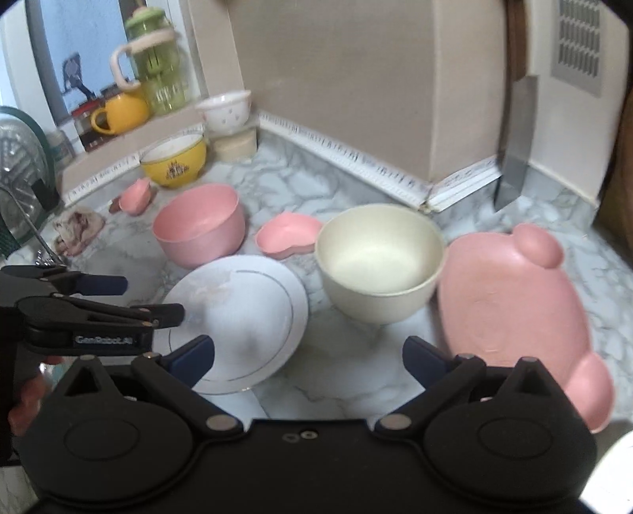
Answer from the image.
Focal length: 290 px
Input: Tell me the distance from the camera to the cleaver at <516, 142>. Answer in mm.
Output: 279 mm.
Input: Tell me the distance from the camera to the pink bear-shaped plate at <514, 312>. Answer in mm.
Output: 225 mm.
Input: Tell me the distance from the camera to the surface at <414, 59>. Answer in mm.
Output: 190 mm.
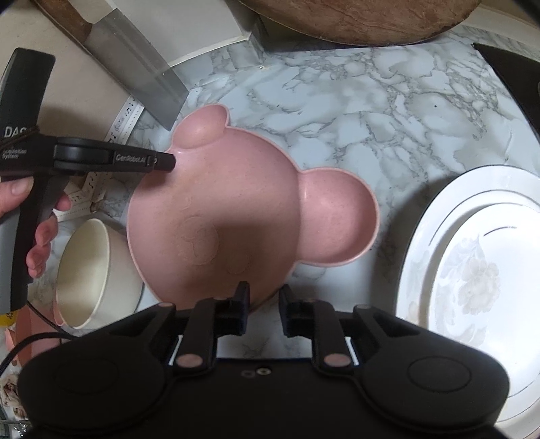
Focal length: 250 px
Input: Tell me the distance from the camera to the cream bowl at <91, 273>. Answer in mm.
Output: 229 mm.
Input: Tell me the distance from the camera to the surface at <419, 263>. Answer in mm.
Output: 124 mm.
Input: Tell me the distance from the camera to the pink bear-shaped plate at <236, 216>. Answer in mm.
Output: 189 mm.
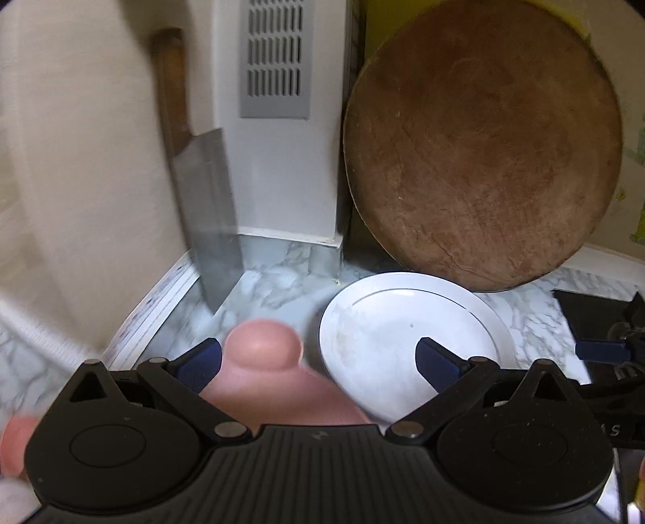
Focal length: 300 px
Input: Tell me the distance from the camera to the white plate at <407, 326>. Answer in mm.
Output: 321 mm.
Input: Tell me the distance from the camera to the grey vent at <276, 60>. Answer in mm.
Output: 249 mm.
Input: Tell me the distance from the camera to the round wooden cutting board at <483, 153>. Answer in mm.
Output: 257 mm.
